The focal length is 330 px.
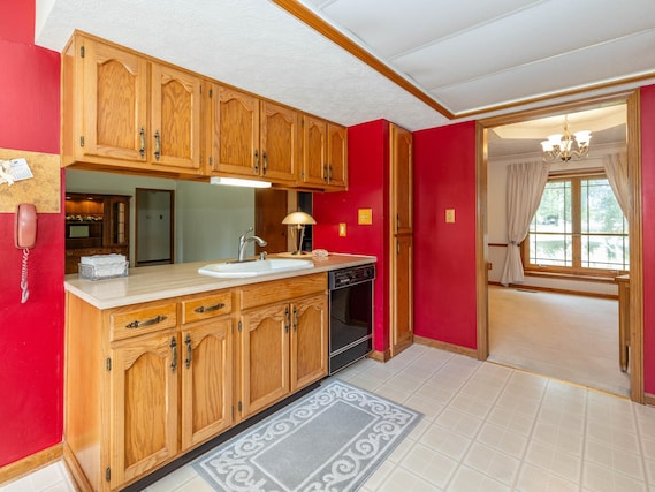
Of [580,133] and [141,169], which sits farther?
[580,133]

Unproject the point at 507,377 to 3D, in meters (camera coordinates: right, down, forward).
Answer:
(1.48, 1.09, 2.81)

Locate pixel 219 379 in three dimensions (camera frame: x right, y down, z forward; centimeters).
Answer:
(-60, 74, 180)

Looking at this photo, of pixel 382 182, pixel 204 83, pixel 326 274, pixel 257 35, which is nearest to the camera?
pixel 257 35

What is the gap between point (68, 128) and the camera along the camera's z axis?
162cm

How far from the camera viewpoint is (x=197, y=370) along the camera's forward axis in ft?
5.58

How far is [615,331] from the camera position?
13.1 ft

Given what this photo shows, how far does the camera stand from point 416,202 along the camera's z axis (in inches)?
139

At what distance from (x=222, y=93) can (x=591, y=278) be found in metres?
6.47

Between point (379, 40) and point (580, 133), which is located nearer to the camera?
point (379, 40)

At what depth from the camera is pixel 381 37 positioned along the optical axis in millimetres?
1783

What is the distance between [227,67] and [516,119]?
246 cm

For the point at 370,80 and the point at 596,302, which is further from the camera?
the point at 596,302

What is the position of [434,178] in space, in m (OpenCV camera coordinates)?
(1.08, -0.69, 3.41)

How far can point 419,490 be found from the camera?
1586 millimetres

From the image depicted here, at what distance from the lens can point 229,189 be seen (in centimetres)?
534

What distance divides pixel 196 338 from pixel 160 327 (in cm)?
21

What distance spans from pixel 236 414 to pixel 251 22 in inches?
81.3

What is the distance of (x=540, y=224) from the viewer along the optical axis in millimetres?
6374

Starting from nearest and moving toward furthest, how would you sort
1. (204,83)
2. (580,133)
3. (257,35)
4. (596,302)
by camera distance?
(257,35) → (204,83) → (580,133) → (596,302)

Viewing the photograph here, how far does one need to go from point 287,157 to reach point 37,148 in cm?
155

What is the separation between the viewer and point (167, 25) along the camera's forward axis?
1528 millimetres

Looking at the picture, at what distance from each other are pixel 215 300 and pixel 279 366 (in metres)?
0.70
